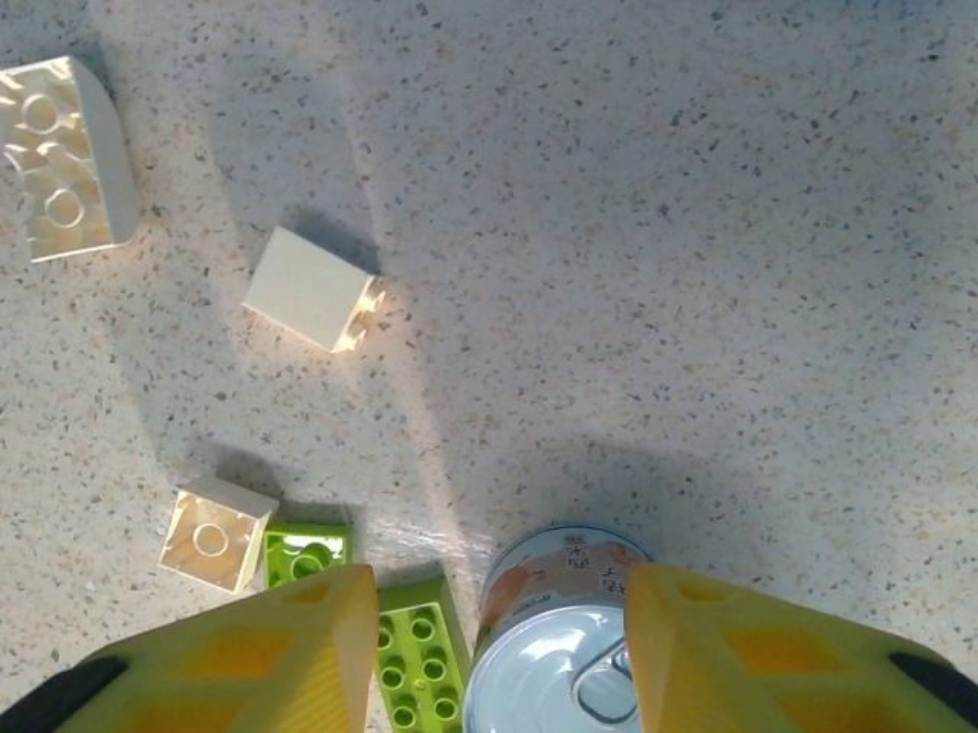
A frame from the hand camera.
* **the small white lego at (310, 290) grip opening:** 4 cm.
* **line length the lime-green plastic brick at (422, 652) to the lime green lego at (297, 550):** 6 cm.
* **proximity winner the lime green lego at (297, 550) vs the can:** The can.
